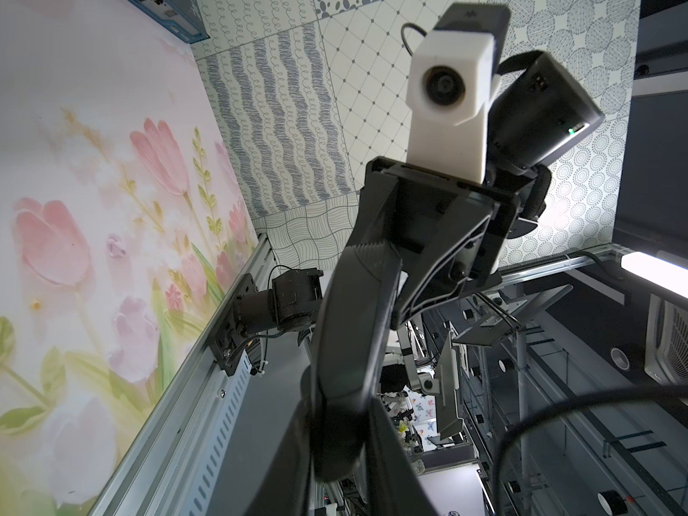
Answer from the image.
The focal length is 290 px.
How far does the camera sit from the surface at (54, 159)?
approximately 0.238 m
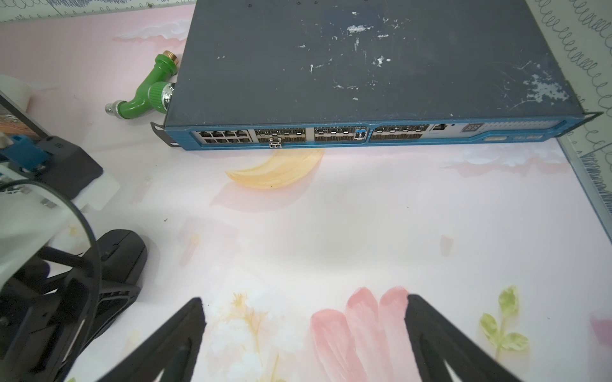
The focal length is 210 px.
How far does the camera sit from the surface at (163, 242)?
approximately 0.241 m
